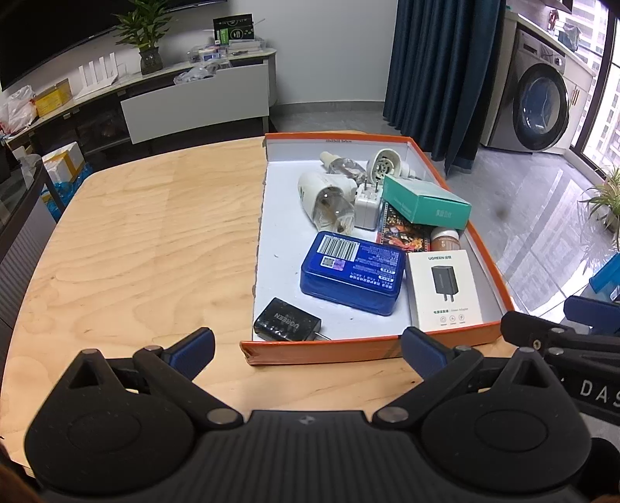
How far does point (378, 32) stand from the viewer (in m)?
1.202

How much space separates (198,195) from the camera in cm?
37.9

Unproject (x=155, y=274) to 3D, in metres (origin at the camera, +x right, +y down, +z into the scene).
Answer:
(-0.168, 0.012, 0.285)

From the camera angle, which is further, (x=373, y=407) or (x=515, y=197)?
(x=515, y=197)

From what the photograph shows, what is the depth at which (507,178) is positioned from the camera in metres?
1.219

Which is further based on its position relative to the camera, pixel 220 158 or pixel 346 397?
pixel 220 158

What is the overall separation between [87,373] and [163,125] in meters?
1.198

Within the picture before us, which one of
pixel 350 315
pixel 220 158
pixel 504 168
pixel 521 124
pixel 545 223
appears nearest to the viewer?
pixel 350 315

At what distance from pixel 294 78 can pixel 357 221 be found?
147.2cm

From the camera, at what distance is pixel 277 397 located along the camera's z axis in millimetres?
208

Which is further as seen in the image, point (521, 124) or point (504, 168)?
point (504, 168)

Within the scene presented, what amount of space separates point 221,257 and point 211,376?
132 millimetres

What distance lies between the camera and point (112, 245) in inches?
12.41

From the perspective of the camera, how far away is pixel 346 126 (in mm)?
1449

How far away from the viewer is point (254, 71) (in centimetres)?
91.7

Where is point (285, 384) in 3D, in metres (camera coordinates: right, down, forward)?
(-0.019, 0.096, 0.215)

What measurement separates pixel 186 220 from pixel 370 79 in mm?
1623

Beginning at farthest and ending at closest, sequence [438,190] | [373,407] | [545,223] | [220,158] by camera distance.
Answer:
[545,223], [220,158], [438,190], [373,407]

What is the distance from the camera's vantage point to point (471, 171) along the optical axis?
3.999ft

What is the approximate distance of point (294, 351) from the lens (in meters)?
0.201

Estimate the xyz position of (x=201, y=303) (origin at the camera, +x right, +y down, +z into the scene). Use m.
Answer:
(-0.104, 0.038, 0.264)

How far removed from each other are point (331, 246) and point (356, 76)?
1.620 metres

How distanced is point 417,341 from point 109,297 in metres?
0.305
